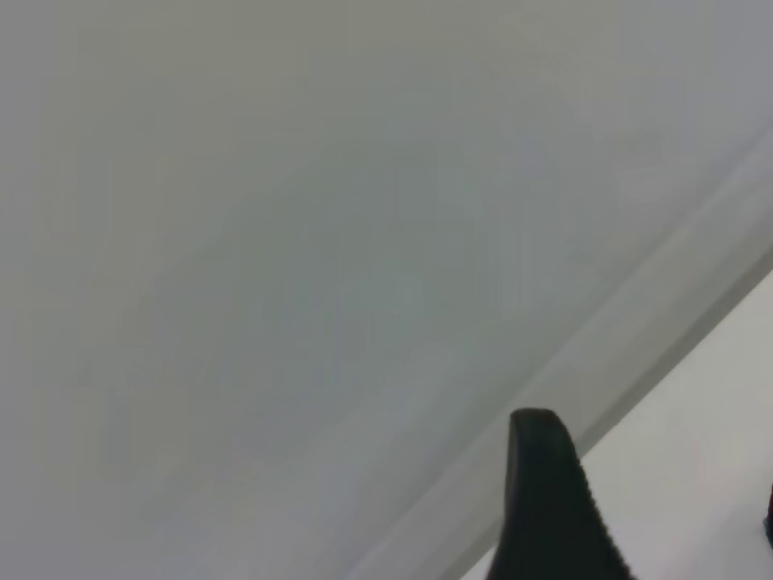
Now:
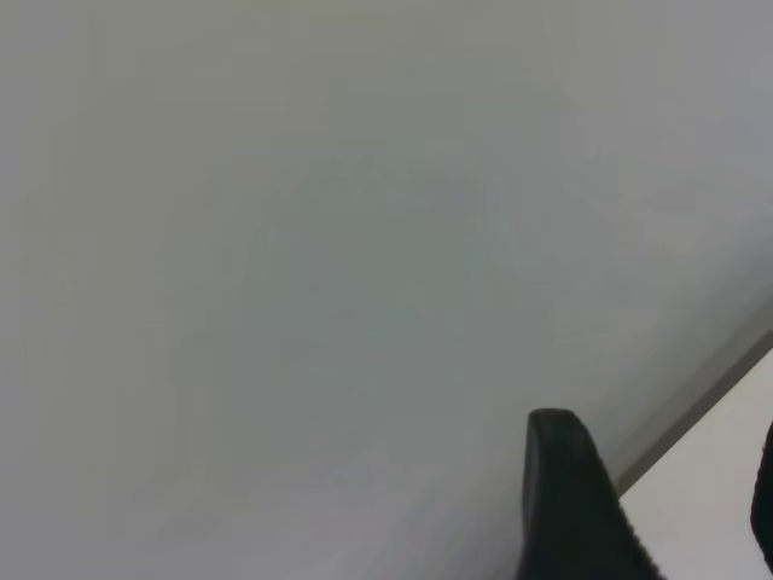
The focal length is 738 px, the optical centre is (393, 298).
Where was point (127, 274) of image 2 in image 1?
out of view
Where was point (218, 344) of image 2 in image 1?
[111, 305]
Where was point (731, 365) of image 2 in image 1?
[692, 321]
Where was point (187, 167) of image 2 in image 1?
[57, 89]
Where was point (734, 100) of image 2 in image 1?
[705, 29]
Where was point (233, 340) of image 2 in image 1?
[130, 299]
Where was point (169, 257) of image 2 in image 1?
[42, 201]
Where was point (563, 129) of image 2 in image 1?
[515, 56]
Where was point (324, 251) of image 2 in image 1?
[237, 196]
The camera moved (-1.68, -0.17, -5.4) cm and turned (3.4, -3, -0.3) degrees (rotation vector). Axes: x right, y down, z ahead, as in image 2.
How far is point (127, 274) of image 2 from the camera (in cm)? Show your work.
Match in image 1: out of view, so can't triangulate
Depth by eye ≈ 36.9 cm
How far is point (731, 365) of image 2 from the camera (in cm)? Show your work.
Match in image 1: (692, 321)
Lens distortion: small
Corrected for the turn = (692, 321) rotated by (-3.4, 3, 0.3) degrees = (739, 368)
Parallax in x = 739 - 731 = 8 px, too small to triangulate
Depth by eye ≈ 65.4 cm
